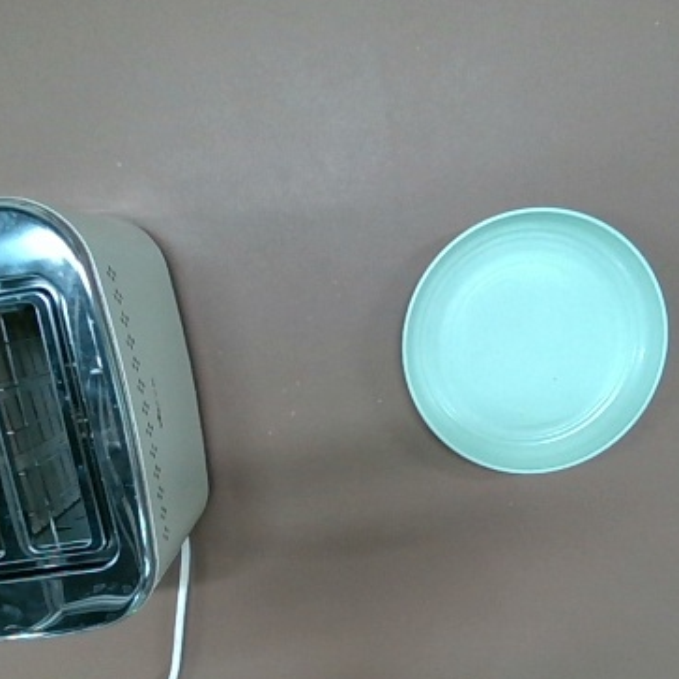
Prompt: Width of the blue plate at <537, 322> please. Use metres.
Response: 0.198 m.

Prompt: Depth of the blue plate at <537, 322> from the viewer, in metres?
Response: 0.556 m.

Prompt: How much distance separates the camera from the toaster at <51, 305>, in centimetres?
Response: 38.3 cm.

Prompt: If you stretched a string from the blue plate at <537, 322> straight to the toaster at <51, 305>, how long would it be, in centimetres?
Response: 35.0 cm.

